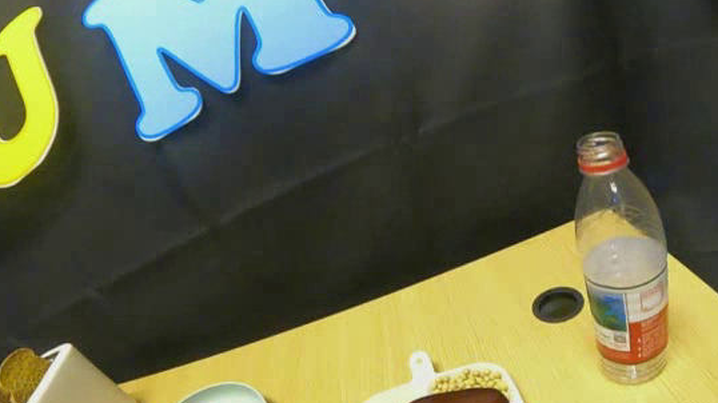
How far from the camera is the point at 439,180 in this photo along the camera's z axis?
1.958 ft

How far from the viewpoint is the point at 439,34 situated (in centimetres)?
53.2

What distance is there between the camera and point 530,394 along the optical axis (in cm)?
29.4

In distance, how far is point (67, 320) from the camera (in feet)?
2.22

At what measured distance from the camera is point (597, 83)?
0.51 meters

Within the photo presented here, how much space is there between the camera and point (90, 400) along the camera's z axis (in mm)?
448

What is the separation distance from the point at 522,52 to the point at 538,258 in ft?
1.02

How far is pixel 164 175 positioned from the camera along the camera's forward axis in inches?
24.42

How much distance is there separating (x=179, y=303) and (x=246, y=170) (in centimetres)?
29.8

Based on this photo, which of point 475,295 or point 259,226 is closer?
point 475,295

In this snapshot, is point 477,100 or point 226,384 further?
point 477,100

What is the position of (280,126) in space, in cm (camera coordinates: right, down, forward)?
(-11.1, -12.1, 59.3)

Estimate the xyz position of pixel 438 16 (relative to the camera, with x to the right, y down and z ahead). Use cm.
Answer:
(9.7, -28.4, 52.4)

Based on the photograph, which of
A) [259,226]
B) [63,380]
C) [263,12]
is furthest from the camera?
[259,226]

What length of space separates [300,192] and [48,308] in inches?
23.08

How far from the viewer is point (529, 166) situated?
57.2 centimetres

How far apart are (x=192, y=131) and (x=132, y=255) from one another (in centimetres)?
26.2

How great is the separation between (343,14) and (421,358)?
49.4 centimetres

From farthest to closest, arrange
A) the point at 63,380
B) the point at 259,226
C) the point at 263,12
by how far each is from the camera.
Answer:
the point at 259,226 → the point at 263,12 → the point at 63,380

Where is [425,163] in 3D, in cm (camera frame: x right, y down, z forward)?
(9.0, -6.1, 59.1)

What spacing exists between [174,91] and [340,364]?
48.9cm

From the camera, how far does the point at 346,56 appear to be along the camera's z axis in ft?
1.83

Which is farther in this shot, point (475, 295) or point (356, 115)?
point (356, 115)
